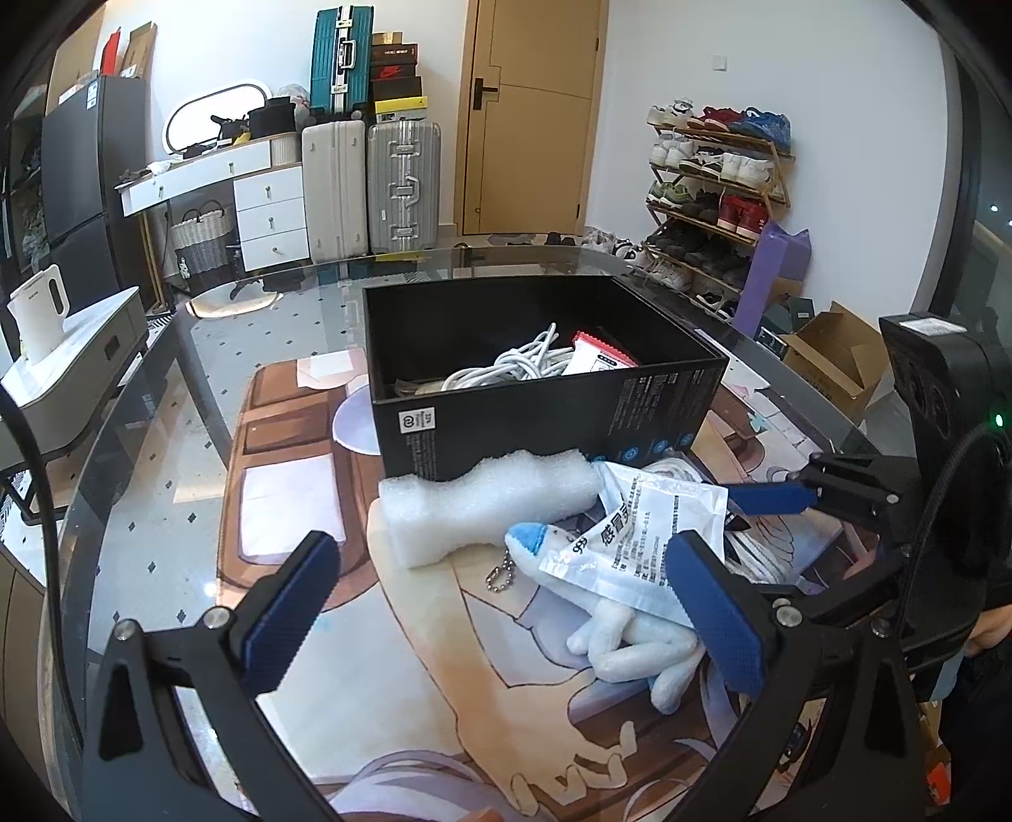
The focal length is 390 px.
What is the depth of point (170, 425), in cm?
21.7
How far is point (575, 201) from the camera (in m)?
2.38
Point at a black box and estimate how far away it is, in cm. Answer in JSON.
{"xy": [427, 332], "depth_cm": 24.2}
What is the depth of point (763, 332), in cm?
118.9
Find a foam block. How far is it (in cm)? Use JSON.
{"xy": [430, 518], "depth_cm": 14.5}
